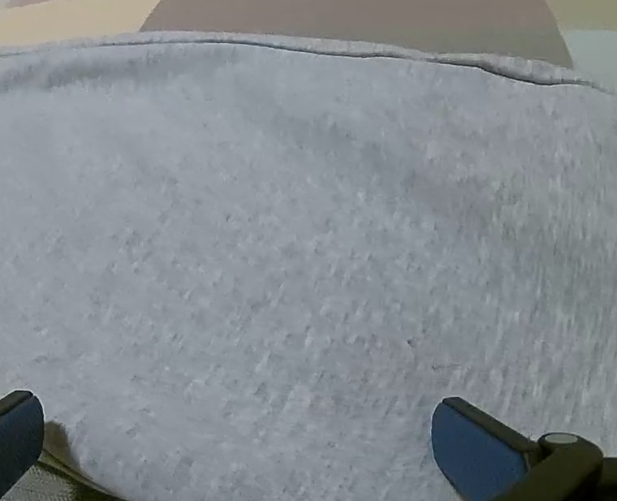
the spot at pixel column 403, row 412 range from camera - 6.0 in
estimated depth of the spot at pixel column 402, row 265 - 7.5 in
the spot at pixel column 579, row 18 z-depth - 11.7 in
